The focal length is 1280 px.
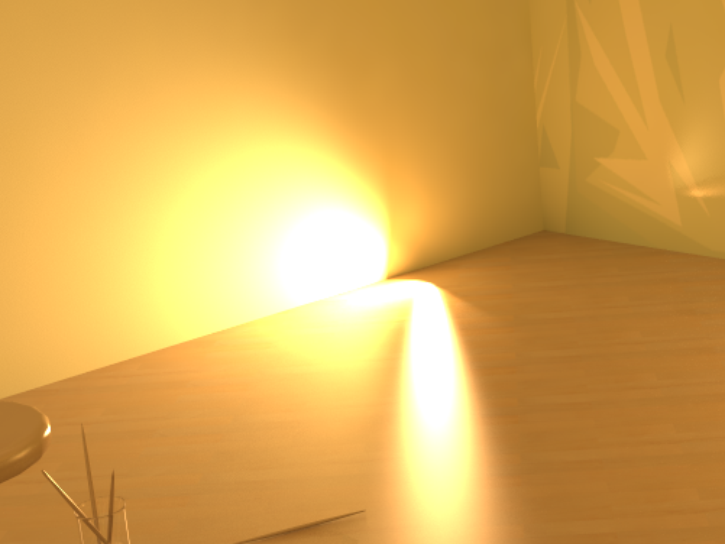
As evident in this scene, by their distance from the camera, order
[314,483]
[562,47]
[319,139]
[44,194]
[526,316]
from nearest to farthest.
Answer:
[314,483], [44,194], [526,316], [319,139], [562,47]

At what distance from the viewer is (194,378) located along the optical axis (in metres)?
4.02

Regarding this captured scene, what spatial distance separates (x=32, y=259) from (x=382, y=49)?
1.52m

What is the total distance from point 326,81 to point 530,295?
3.47ft

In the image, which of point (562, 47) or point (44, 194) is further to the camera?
point (562, 47)

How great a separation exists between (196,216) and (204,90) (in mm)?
420

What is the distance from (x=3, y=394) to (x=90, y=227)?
22.4 inches

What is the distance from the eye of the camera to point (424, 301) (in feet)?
15.0

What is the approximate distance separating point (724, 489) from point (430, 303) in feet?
5.97

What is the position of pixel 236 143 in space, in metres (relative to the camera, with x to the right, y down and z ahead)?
(-0.42, -0.44, 4.42)

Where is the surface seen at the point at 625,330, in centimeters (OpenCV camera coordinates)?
(84, 19, 404)

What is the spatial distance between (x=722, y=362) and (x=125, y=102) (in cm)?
202

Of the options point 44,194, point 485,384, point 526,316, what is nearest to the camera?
point 485,384

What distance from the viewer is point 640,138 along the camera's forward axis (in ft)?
16.1

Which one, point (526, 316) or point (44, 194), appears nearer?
point (44, 194)

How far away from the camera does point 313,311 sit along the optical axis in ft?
15.1

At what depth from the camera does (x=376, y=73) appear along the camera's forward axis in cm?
475

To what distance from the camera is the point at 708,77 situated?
15.1ft

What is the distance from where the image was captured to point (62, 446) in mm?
3581

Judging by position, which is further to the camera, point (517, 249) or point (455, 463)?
point (517, 249)

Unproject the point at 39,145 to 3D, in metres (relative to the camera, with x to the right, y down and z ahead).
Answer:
(-0.97, -0.38, 3.97)

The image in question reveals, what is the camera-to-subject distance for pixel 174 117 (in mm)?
4251

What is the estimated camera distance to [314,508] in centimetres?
302
